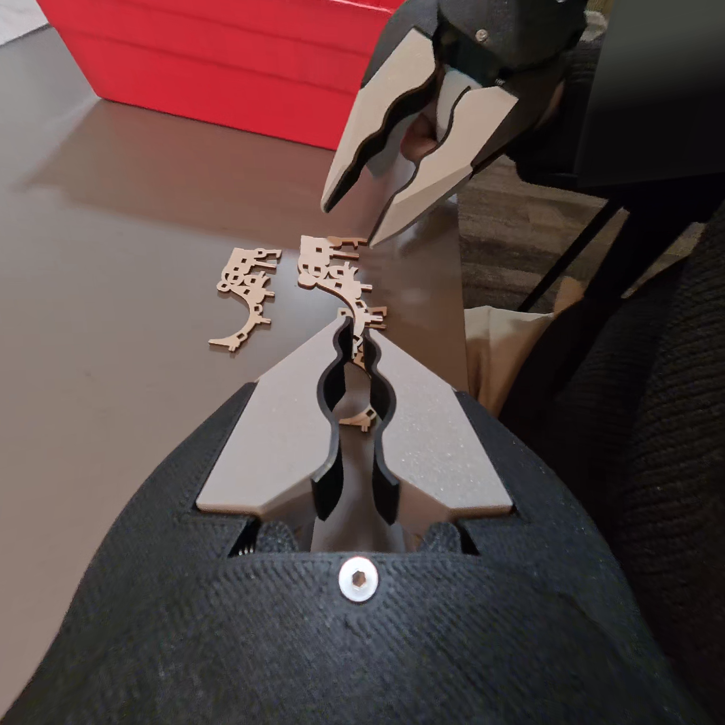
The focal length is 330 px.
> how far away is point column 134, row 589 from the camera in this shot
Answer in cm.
5.3 centimeters.
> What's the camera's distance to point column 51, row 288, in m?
0.205 meters.
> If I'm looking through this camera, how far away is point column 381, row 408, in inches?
4.4 inches.
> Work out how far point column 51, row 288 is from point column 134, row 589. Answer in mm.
235 millimeters.
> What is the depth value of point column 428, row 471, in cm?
7.2 centimeters.
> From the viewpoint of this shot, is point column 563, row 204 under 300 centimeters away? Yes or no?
Yes.
